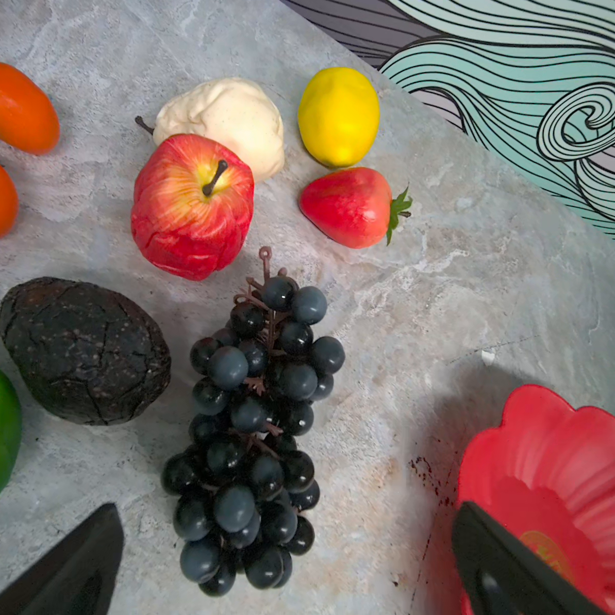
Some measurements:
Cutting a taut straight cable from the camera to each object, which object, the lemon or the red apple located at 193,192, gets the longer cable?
the lemon
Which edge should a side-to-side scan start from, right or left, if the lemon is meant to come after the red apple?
left
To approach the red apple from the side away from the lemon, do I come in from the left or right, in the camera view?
left
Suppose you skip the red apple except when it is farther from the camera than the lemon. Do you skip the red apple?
yes
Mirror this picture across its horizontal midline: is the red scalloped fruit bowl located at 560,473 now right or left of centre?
right
